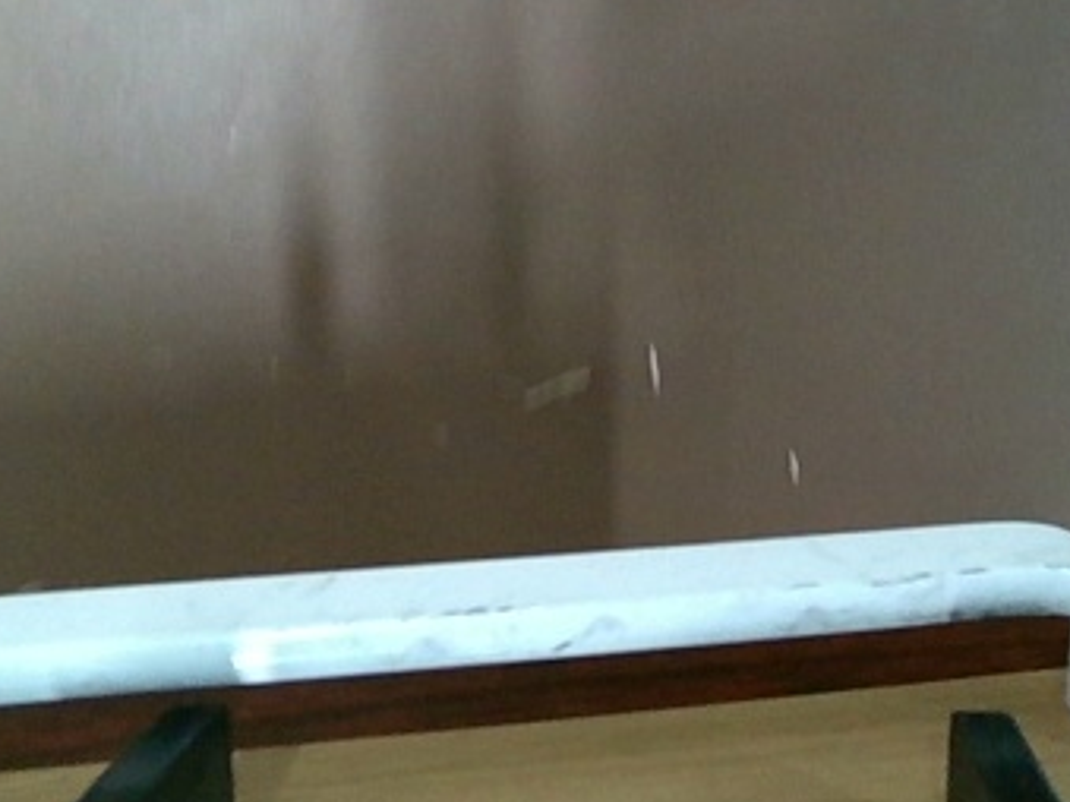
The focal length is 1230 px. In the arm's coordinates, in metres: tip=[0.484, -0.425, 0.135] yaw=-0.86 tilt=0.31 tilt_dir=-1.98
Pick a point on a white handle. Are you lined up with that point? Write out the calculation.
White handle: pixel (20, 648)
Where the gripper would land: (540, 333)
Error right in the picture ≈ -0.067 m
Error up in the picture ≈ 0.027 m (measured parallel to the ground, though from here the point appears below the landing spot)
Picture right, in the arm's axes = (cos(yaw), sin(yaw)) = (cos(-0.86), sin(-0.86)) = (0.652, -0.758)
Picture up, in the arm's axes = (-sin(yaw), cos(yaw)) = (0.758, 0.652)
Move = error right × picture right + error up × picture up = -0.067 × (0.652, -0.758) + 0.027 × (0.758, 0.652) = (-0.023, 0.068) m
New position = tip + move = (0.484, -0.425) + (-0.023, 0.068) = (0.461, -0.357) m
Length of the move = √((-0.023)² + 0.068²) = 0.072 m
Lined up (within 0.02 m)? 0.072 ≥ 0.02, so no
